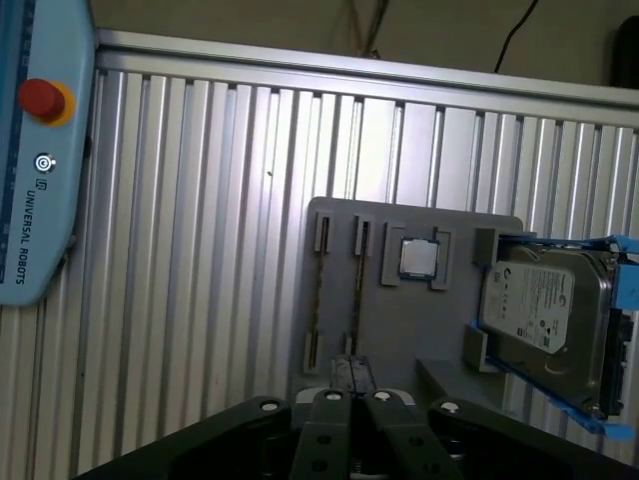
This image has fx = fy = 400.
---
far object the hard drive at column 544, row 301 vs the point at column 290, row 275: The point at column 290, row 275.
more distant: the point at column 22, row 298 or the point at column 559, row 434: The point at column 559, row 434.
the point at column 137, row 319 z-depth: 36.8 centimetres.
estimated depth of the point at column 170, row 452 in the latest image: 8.1 centimetres.
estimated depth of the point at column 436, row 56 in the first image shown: 100.9 centimetres.
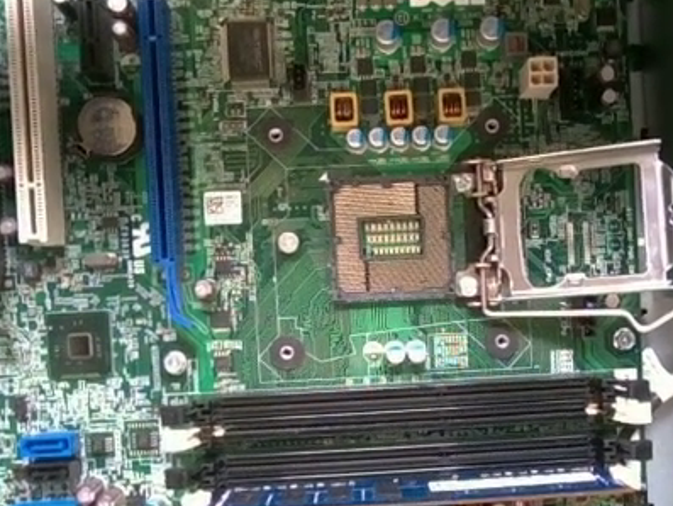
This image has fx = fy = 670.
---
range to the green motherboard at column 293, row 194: 23.6 centimetres.
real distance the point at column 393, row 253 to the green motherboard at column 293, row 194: 4.0 centimetres.
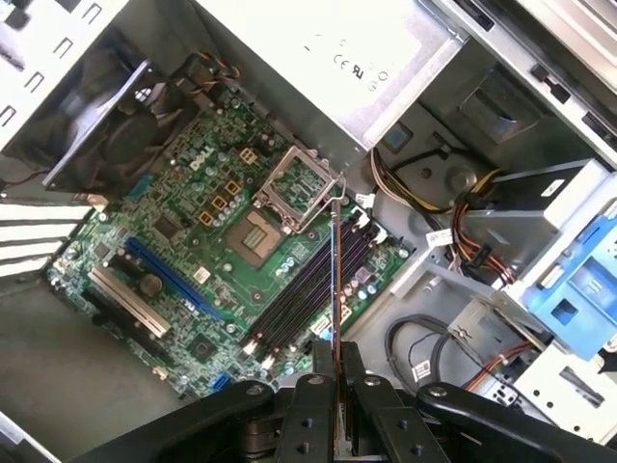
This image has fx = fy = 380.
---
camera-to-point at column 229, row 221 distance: 34.7 centimetres.
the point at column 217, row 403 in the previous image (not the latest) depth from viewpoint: 22.6 centimetres.
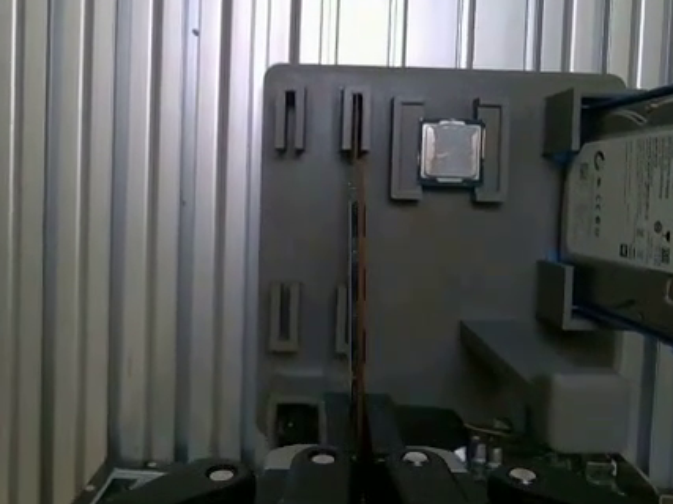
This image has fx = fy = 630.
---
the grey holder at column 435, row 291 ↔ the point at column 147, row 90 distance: 20.1 centimetres.
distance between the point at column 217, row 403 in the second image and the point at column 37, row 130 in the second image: 10.6 centimetres.
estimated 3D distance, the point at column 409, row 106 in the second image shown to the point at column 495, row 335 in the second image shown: 8.4 centimetres.
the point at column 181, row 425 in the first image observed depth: 37.4 centimetres.
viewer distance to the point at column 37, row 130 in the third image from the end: 22.6 centimetres.
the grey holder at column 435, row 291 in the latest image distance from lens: 36.0 centimetres.
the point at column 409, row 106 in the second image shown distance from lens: 23.1 centimetres.
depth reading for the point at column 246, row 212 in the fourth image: 35.7 centimetres.
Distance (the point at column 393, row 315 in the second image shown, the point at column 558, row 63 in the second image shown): 10.4 centimetres.
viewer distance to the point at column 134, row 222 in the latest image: 35.4 centimetres.
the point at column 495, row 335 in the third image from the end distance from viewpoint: 23.0 centimetres.
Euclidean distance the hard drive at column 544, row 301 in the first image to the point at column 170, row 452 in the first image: 27.6 centimetres.
